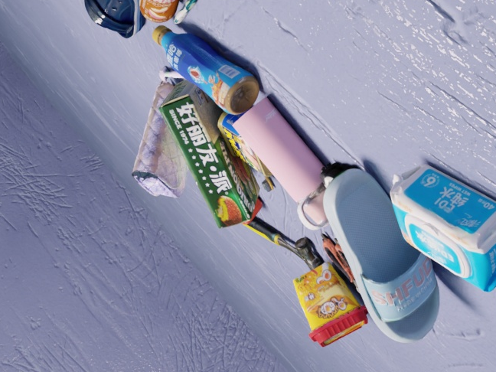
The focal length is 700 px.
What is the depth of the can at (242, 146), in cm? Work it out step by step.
Edges: (233, 114), (264, 177)
Actual span across the view ≈ 11.0 cm
Span in pixels = √((264 − 233)² + (177 − 114)²) = 70 px
Depth = focal length × actual span / span in pixels = 700 × 11.0 / 70 = 110.0 cm
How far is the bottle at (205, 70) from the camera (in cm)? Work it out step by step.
Edges: (155, 27), (253, 104)
Actual span across the view ≈ 18.8 cm
Span in pixels = √((253 − 155)² + (104 − 27)²) = 125 px
Depth = focal length × actual span / span in pixels = 700 × 18.8 / 125 = 105.3 cm
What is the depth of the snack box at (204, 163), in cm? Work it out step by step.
Edges: (177, 84), (246, 222)
Actual span across the view ≈ 25.9 cm
Span in pixels = √((246 − 177)² + (222 − 84)²) = 154 px
Depth = focal length × actual span / span in pixels = 700 × 25.9 / 154 = 117.7 cm
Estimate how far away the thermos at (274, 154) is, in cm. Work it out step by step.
Edges: (246, 112), (327, 224)
Actual span across the view ≈ 19.8 cm
Span in pixels = √((327 − 246)² + (224 − 112)²) = 138 px
Depth = focal length × actual span / span in pixels = 700 × 19.8 / 138 = 100.4 cm
